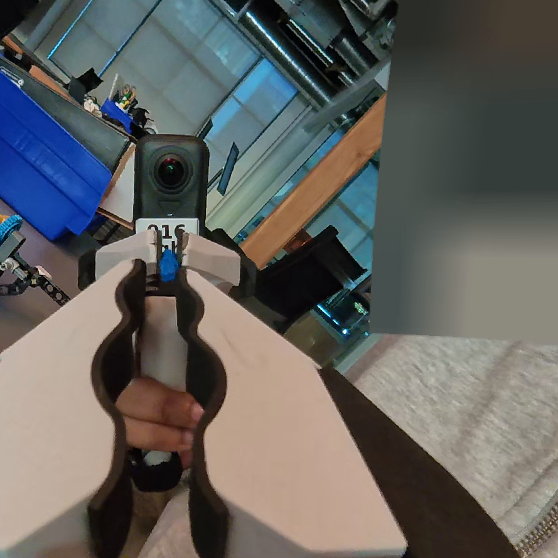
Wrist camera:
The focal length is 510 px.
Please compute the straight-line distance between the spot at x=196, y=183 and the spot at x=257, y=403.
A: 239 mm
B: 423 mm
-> A
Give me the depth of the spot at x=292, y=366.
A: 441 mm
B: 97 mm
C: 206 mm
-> B
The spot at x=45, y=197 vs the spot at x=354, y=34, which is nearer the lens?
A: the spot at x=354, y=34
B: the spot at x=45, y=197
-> B
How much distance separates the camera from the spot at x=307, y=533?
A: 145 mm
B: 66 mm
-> B
